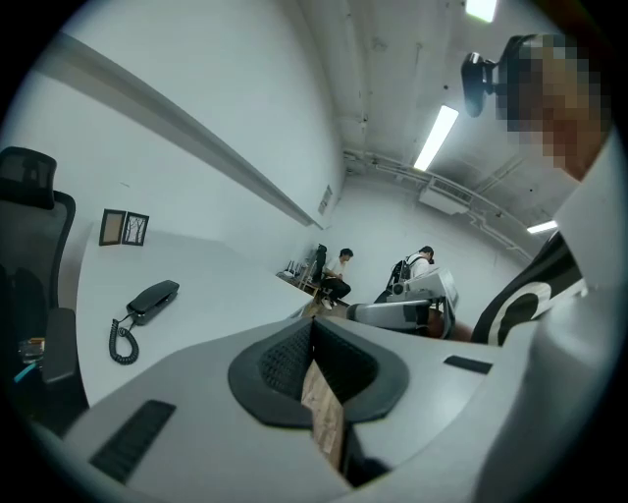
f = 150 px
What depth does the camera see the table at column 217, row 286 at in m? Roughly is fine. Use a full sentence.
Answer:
The table at column 217, row 286 has a depth from the camera of 0.6 m.
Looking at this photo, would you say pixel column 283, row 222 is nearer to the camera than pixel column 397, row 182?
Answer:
yes
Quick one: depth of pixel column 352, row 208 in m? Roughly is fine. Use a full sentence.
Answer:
The distance from the camera to pixel column 352, row 208 is 3.3 m.
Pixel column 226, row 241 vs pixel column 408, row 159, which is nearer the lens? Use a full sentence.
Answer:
When pixel column 226, row 241 and pixel column 408, row 159 are compared by distance to the camera, the closer is pixel column 226, row 241.
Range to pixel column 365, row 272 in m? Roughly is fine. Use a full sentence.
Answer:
Measured from the camera, pixel column 365, row 272 is 3.2 m away.
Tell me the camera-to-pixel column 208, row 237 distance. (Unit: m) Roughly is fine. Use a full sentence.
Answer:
In this image, the depth of pixel column 208, row 237 is roughly 1.1 m.
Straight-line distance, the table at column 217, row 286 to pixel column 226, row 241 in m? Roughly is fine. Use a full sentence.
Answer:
In the real scene, the table at column 217, row 286 and pixel column 226, row 241 are separated by 0.9 m, point to point.
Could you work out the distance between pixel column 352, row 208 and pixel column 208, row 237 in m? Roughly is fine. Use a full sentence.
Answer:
distance from pixel column 352, row 208 to pixel column 208, row 237 is roughly 3.0 m
